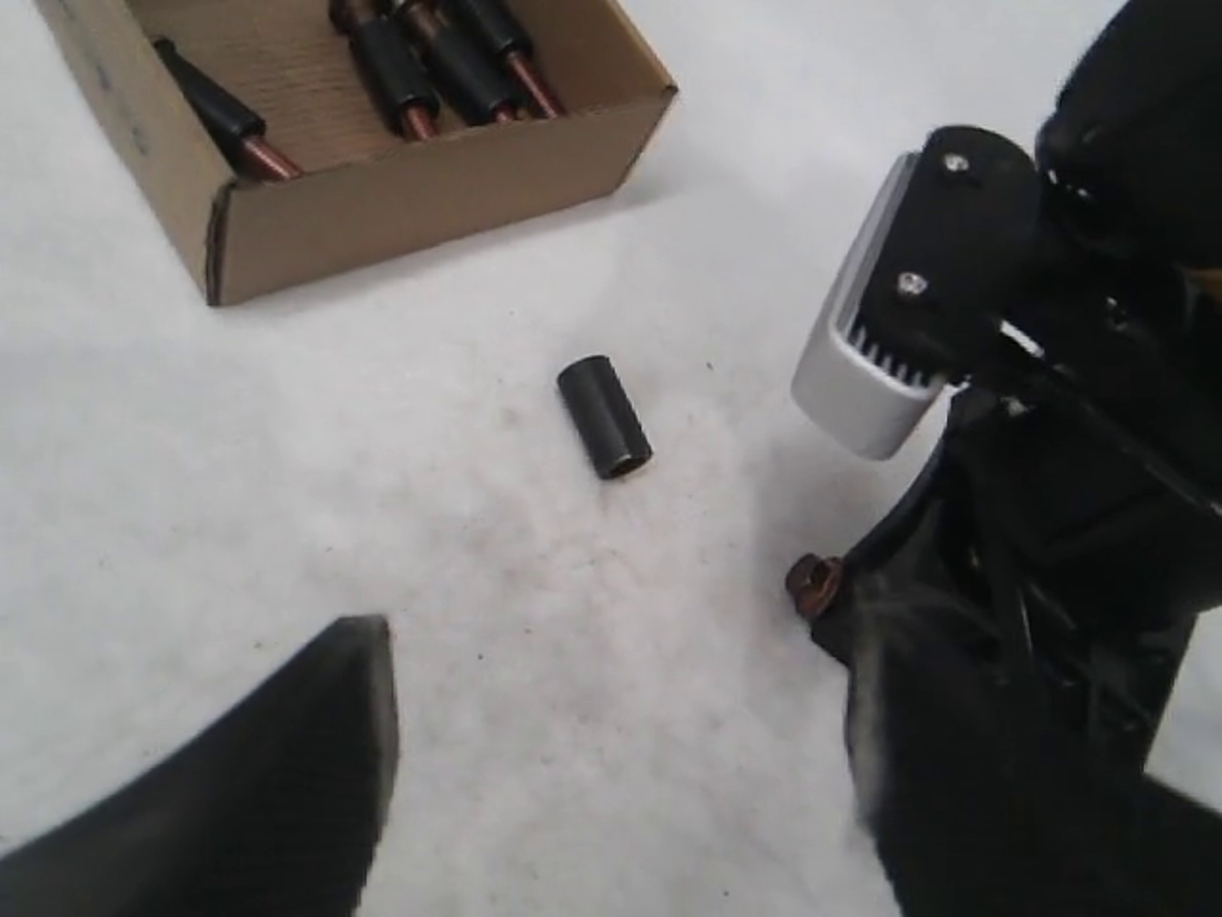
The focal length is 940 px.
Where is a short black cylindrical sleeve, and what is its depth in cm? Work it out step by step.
Location: (606, 421)
Edges: (578, 362), (628, 472)
Size in pixels = sqrt((628 - 578)**2 + (472 - 362)**2) = 121 px
Real size ~ 3.7 cm
Depth = focal length * real size / size in pixels = 940 * 3.7 / 121 = 28.7 cm
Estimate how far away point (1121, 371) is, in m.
0.177
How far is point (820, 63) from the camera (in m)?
0.447
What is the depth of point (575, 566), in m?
0.264
